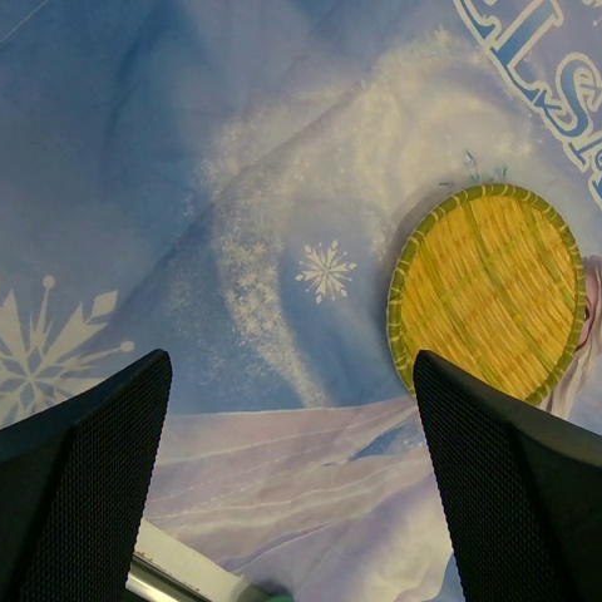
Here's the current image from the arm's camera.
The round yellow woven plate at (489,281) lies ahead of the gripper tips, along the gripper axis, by sixteen centimetres.
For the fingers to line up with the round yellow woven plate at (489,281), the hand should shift fourteen centimetres right.
